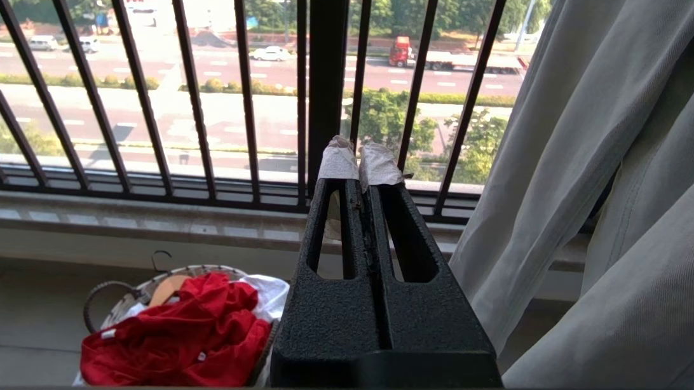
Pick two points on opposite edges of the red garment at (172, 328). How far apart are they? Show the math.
True size ≈ 27.5 cm
Edge pixels: (109, 328), (269, 330)
Size in the image = sqrt((269 - 109)^2 + (330 - 328)^2) = 160 px
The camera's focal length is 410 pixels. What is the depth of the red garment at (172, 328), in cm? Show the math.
Depth = focal length * true size / size in the image = 410 * 27.5 / 160 = 70.5 cm
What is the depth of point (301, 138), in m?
1.101
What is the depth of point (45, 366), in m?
1.178
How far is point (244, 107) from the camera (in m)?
1.062
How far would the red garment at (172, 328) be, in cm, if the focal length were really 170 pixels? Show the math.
Depth = focal length * true size / size in the image = 170 * 27.5 / 160 = 29.2 cm
